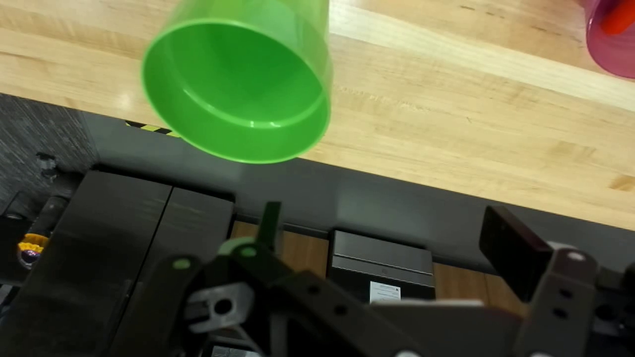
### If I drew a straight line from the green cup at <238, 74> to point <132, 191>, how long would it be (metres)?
2.309 m

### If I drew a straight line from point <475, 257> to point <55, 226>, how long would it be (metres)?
2.689 m

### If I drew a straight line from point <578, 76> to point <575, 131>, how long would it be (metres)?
0.071 m

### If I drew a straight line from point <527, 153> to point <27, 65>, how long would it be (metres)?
0.519 m

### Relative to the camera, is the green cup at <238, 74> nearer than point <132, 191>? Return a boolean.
true

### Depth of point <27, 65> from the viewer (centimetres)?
35.9 cm

